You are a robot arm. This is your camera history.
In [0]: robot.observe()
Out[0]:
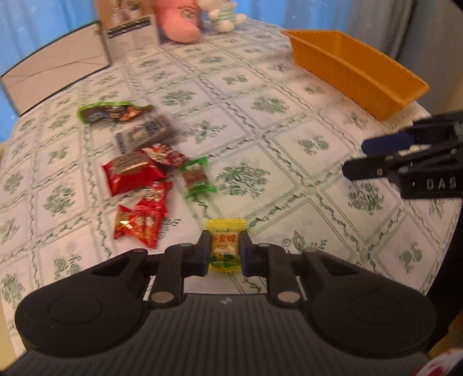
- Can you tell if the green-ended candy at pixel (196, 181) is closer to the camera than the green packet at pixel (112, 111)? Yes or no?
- Yes.
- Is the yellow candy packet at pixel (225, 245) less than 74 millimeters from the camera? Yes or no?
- No.
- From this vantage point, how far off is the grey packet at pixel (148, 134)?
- 225 millimeters.
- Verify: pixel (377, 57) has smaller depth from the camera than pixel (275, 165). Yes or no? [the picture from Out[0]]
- No.
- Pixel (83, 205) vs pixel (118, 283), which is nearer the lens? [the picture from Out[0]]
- Pixel (118, 283).
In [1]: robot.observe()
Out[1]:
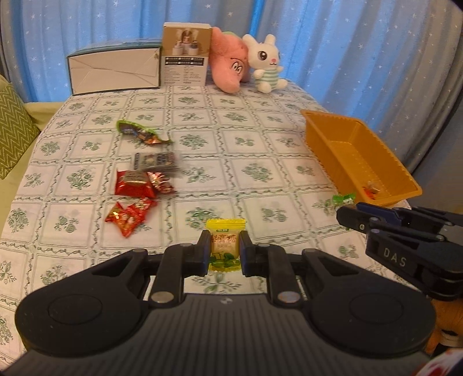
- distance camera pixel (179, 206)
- 297 millimeters.
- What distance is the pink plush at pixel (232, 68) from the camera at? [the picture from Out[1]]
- 563 millimeters.
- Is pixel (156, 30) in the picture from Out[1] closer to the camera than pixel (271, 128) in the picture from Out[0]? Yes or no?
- No.
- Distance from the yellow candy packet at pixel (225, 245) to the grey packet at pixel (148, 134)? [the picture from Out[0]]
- 152 millimeters.
